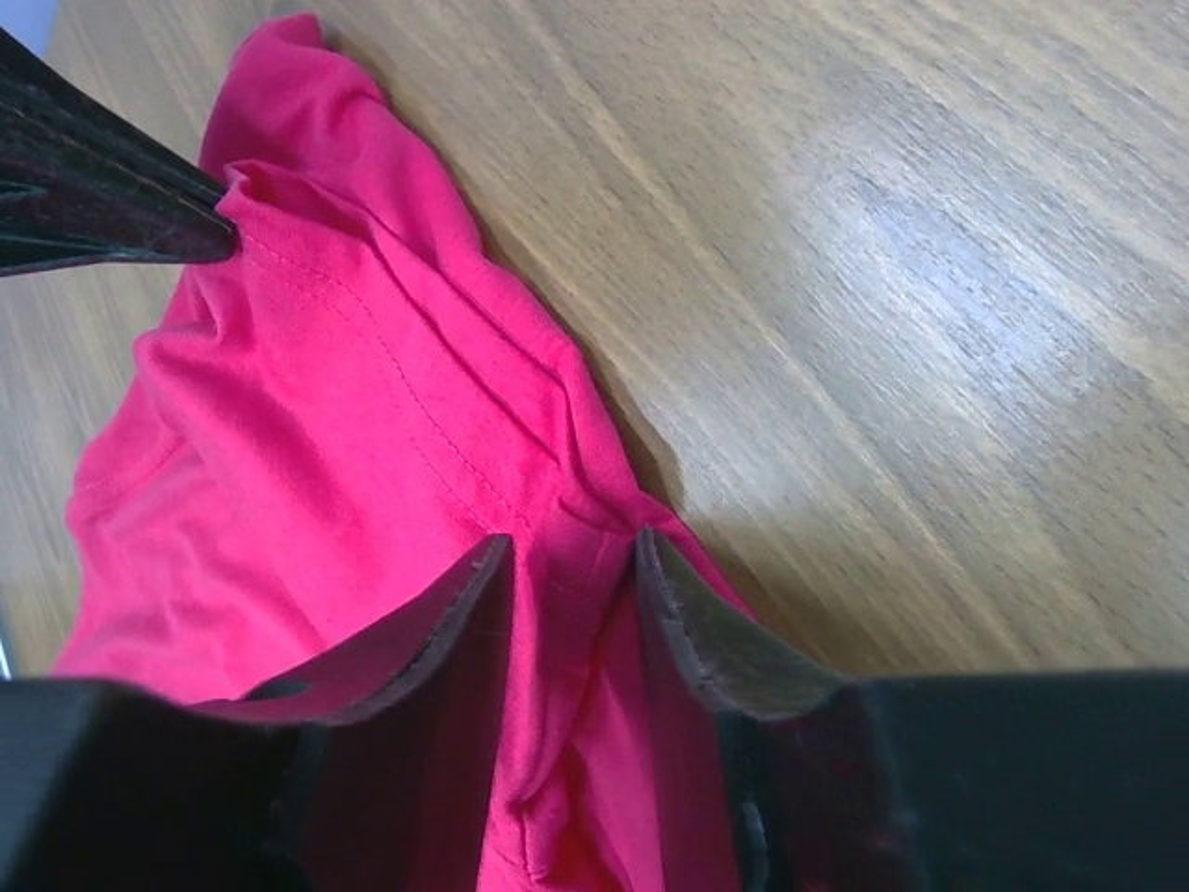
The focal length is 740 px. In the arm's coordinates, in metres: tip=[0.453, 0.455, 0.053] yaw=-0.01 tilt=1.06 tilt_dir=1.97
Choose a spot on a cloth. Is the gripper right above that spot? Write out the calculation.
Cloth: at (357, 400)
Spot straight below the gripper: (579, 545)
Error right in the picture: about -0.063 m
Error up in the picture: about 0.034 m
Picture right, in the arm's axes = (cos(yaw), sin(yaw)) = (cos(-0.01), sin(-0.01)) = (1.000, -0.010)
Picture up, in the arm's axes = (-sin(yaw), cos(yaw)) = (0.010, 1.000)
Move = error right * picture right + error up * picture up = -0.063 * (1.000, -0.010) + 0.034 * (0.010, 1.000) = (-0.063, 0.035) m
New position = tip + move = (0.453, 0.455) + (-0.063, 0.035) = (0.390, 0.490) m
Distance to move = sqrt((-0.063)^2 + 0.035^2) = 0.072 m
Lined up (within 0.02 m)? 0.072 >= 0.02, so no
